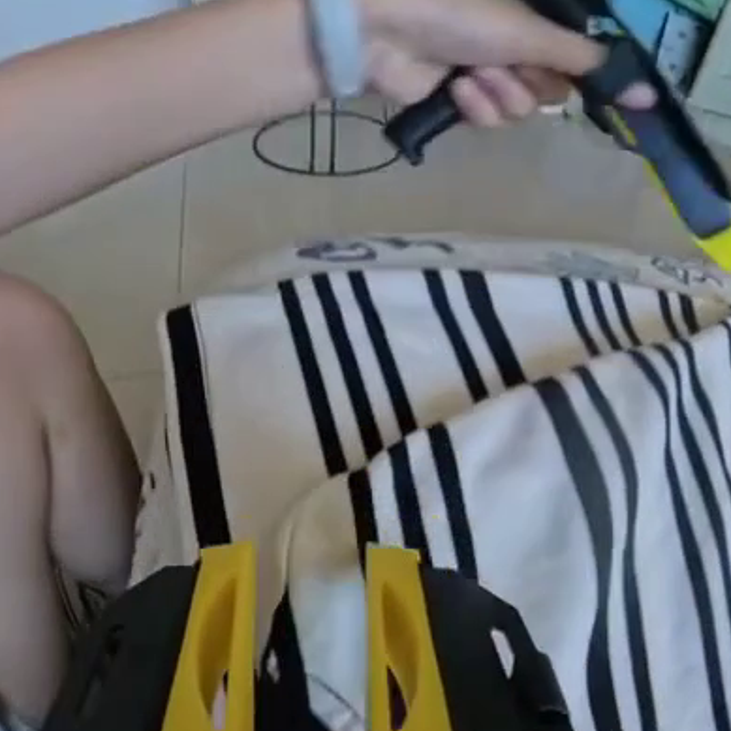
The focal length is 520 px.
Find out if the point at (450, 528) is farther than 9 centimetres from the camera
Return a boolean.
True

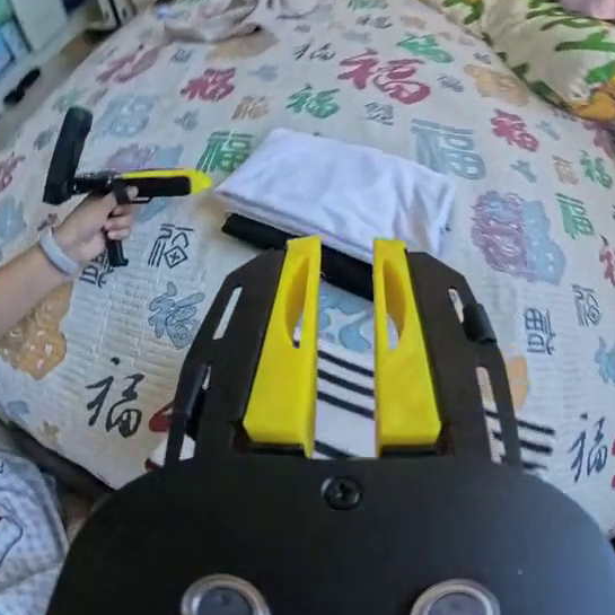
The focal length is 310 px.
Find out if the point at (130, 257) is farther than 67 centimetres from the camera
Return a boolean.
False

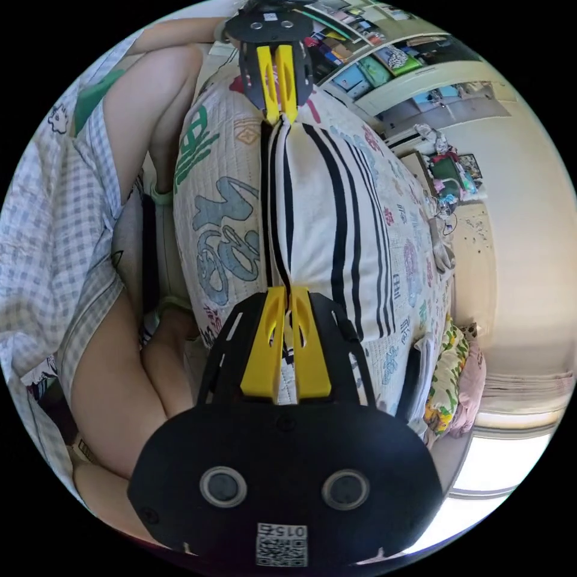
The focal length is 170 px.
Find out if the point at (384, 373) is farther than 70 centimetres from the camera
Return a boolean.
False

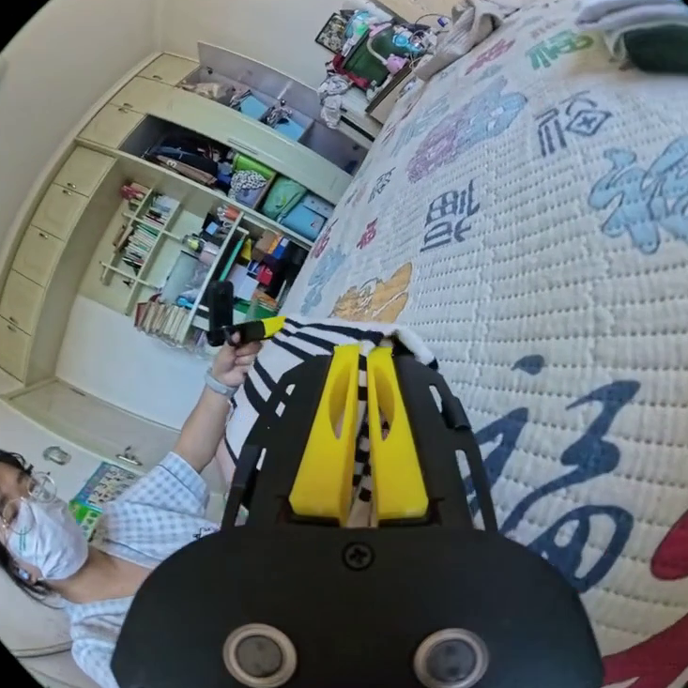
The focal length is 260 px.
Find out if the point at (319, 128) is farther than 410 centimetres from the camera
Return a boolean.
False

